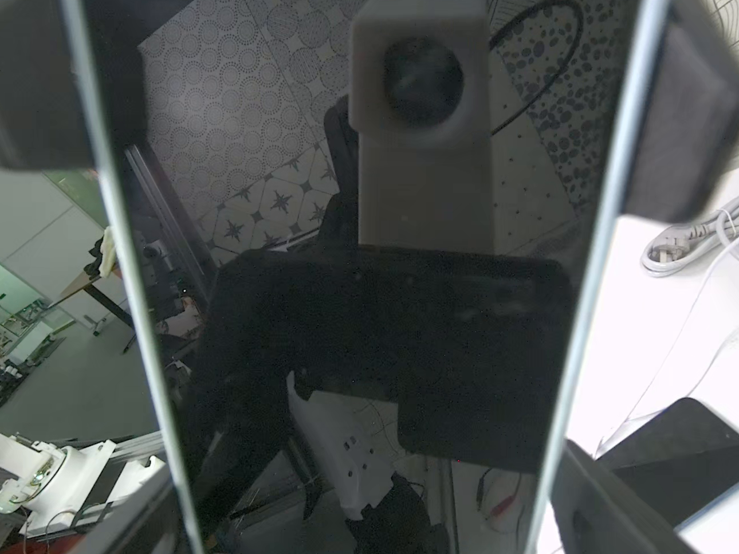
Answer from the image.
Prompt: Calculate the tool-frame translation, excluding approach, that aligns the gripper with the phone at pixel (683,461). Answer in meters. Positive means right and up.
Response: (0.270, -0.221)

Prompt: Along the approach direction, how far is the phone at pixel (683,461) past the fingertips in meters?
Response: 0.163

